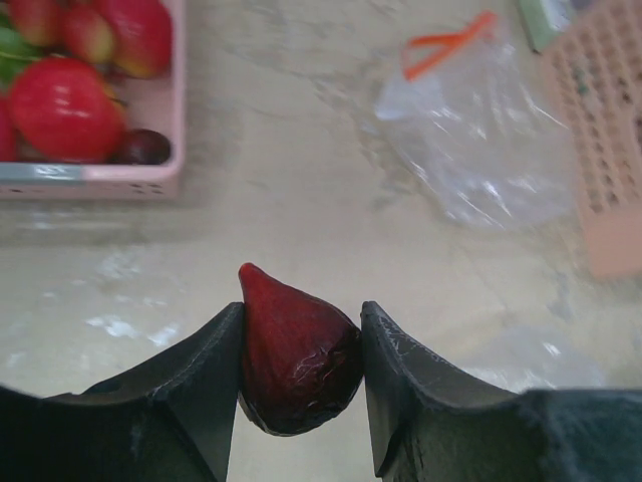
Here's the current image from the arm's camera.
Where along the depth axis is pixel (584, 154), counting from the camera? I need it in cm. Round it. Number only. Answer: 48
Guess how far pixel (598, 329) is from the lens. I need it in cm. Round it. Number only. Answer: 45
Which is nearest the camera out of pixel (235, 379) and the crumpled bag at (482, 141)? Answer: pixel (235, 379)
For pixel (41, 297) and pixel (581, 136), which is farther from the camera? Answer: pixel (581, 136)
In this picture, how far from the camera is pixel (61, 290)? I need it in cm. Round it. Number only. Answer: 31
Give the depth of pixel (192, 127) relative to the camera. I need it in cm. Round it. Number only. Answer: 38
